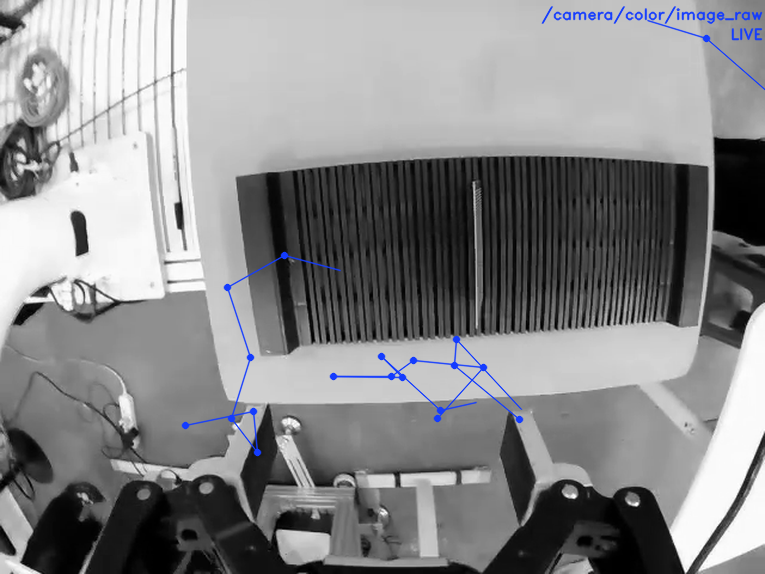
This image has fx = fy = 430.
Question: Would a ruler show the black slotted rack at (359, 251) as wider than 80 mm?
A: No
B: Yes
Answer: B

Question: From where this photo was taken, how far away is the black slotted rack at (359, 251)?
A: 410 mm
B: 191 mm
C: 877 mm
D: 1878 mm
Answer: A

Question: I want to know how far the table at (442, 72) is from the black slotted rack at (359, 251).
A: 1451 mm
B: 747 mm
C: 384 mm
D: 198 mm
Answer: D

